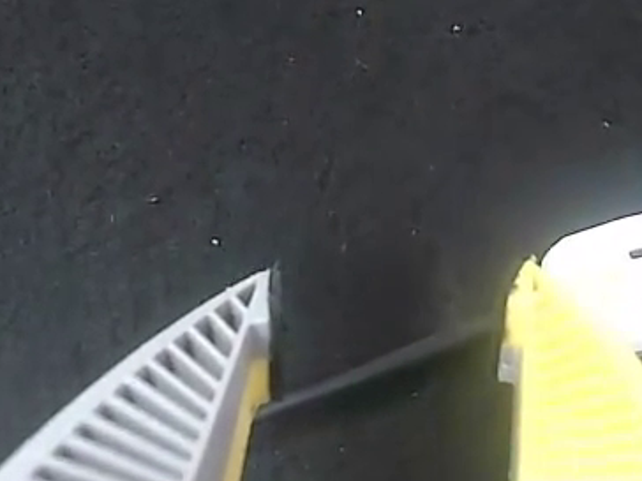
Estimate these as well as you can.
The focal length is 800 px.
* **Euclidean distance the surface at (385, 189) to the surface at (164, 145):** 56 mm.
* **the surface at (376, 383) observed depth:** 180 mm.
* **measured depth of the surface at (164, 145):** 200 mm.
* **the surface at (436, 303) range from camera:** 186 mm.
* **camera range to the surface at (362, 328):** 184 mm.
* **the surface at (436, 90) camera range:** 205 mm.
